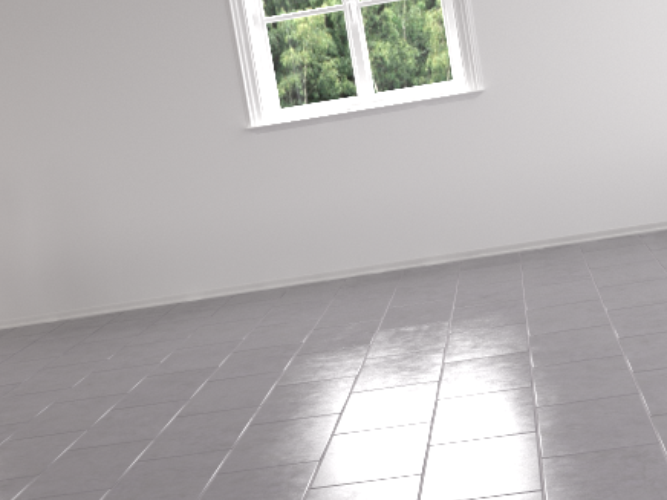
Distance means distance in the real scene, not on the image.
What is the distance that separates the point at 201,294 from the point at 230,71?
119 centimetres

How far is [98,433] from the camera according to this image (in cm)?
458

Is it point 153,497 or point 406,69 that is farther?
point 406,69

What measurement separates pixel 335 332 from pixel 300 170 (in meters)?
1.65

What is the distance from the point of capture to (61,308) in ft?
24.2

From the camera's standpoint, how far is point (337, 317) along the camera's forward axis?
6.00 m

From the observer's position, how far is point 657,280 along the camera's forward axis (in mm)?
5574

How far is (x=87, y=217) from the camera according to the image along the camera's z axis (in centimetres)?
727

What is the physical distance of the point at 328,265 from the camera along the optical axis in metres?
7.15

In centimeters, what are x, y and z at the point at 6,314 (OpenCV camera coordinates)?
(-177, 35, 740)

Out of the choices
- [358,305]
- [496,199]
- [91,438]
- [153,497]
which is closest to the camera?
[153,497]

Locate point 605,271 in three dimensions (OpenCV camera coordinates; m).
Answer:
(1.21, 0.10, 6.00)

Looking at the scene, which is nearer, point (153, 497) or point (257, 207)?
point (153, 497)

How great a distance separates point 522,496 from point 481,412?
818mm

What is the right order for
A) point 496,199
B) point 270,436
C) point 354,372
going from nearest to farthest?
point 270,436
point 354,372
point 496,199

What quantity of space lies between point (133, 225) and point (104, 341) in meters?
1.00

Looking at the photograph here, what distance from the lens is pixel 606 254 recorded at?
21.2 feet

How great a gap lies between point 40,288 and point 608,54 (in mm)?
3243

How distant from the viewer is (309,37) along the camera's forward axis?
720 centimetres

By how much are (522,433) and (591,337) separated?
1121mm

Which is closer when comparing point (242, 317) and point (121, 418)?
point (121, 418)

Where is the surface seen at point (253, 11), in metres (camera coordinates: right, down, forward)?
(-0.42, -1.26, 7.18)

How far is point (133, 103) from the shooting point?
7153 mm
